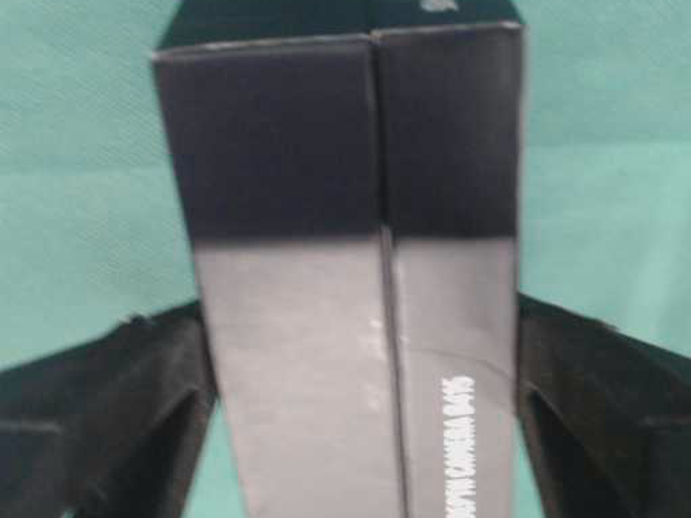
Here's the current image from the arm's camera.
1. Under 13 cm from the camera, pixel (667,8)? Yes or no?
no
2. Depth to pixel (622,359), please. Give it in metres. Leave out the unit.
0.116
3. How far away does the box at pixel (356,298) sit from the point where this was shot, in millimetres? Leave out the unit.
124
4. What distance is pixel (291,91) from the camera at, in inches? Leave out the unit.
4.2
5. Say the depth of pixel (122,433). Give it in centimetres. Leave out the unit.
11.3
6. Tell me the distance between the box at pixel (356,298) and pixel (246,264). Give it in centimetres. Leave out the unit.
1.6
